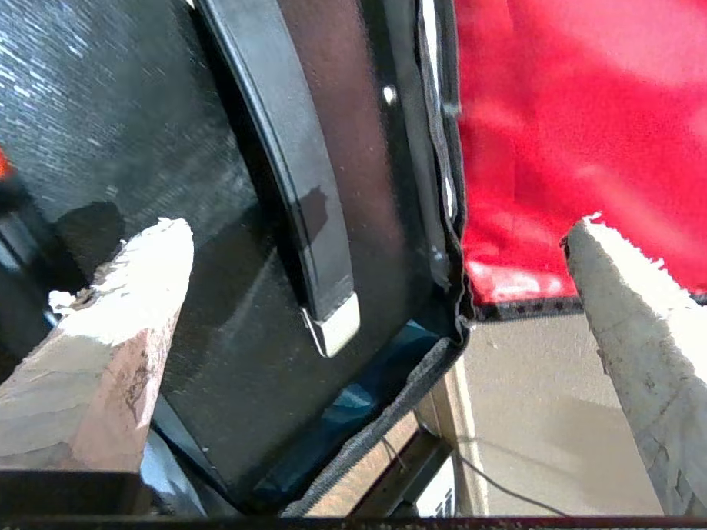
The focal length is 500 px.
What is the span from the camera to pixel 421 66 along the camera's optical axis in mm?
253

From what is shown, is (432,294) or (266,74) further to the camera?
(432,294)

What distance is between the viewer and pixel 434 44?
248 millimetres

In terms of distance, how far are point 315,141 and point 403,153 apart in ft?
0.265

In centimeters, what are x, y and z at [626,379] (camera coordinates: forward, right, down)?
(9.8, 5.3, 2.2)

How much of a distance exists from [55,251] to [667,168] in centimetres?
26.7

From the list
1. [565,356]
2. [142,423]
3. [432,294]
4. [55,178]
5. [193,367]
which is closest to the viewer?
[142,423]

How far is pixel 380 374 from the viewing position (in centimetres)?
28.9

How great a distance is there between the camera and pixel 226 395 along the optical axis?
0.223m

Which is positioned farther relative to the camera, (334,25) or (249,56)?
(334,25)

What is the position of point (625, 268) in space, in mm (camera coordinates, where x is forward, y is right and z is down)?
(102, 55, 1)

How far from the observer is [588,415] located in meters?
0.466

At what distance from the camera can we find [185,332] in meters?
0.200

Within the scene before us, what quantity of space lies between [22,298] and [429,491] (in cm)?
57.9

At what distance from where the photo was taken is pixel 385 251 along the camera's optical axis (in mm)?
277

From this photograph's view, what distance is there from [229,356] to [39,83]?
0.127 meters

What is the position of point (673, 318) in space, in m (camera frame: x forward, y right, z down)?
(0.090, 0.058, 0.010)

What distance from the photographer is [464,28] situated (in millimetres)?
252

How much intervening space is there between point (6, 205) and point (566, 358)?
42.7cm

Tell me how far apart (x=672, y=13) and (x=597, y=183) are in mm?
80

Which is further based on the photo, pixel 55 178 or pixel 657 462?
pixel 55 178

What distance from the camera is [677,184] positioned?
0.808 ft

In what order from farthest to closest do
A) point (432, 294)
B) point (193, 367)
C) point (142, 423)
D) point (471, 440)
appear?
1. point (471, 440)
2. point (432, 294)
3. point (193, 367)
4. point (142, 423)
